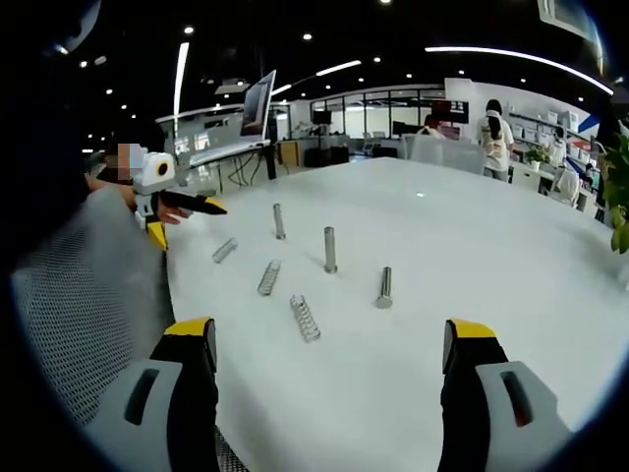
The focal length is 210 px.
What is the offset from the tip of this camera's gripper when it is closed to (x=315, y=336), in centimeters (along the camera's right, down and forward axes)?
(-1.0, 3.5, 5.2)

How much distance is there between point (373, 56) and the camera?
323.0cm

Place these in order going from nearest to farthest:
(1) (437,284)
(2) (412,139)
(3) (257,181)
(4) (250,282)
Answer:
(1) (437,284), (4) (250,282), (3) (257,181), (2) (412,139)

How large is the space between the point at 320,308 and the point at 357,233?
6.59 inches

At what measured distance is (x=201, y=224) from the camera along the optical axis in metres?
0.415

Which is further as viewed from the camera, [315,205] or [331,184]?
[331,184]

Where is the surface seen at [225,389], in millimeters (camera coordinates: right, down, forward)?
(-81, 131, 123)

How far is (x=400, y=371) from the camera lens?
0.137 m

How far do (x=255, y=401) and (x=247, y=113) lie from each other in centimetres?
85.7

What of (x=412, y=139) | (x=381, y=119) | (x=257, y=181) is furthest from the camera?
(x=381, y=119)

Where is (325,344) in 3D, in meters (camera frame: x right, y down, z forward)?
(0.003, 0.101, 0.169)

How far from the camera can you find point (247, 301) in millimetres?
219

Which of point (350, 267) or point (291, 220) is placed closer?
point (350, 267)

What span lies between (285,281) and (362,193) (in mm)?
366

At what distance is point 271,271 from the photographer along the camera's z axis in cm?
26.5

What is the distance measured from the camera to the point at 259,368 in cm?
14.6

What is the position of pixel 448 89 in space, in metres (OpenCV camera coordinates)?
(2.739, -3.102, 3.129)

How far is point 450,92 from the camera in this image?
123.02 inches

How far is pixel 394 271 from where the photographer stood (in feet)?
0.829

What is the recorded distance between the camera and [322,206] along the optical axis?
18.03 inches

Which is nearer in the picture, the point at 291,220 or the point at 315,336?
the point at 315,336

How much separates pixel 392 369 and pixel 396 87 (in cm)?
591.9

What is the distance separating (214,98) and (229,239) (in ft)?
18.320

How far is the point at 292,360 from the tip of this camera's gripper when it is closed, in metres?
0.064

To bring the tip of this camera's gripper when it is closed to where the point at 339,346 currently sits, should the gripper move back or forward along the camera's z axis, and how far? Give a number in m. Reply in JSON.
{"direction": "forward", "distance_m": 0.041}

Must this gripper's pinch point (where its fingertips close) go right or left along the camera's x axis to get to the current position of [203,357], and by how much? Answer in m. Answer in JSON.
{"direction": "left", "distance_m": 0.047}

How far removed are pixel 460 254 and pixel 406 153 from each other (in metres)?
1.068
